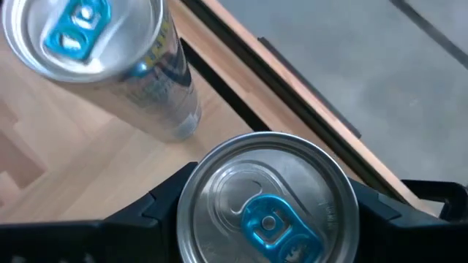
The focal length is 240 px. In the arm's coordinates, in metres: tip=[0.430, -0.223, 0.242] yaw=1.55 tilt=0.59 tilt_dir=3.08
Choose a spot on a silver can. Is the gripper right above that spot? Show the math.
Silver can: at (267, 201)
Where the gripper would land: (261, 171)
Offset right in the picture ≈ -0.003 m
Offset up in the picture ≈ -0.011 m
Picture right, in the arm's axes = (cos(yaw), sin(yaw)) = (cos(1.55), sin(1.55)) = (0.021, 1.000)
Picture up, in the arm's axes = (-sin(yaw), cos(yaw)) = (-1.000, 0.021)
Move = offset right × picture right + offset up × picture up = -0.003 × (0.021, 1.000) + (-0.011) × (-1.000, 0.021) = (0.011, -0.003) m
New position = tip + move = (0.430, -0.223) + (0.011, -0.003) = (0.441, -0.226) m
Distance to move = √(0.011² + (-0.003)²) = 0.011 m
Lined up (within 0.02 m)? 0.011 < 0.02, so yes
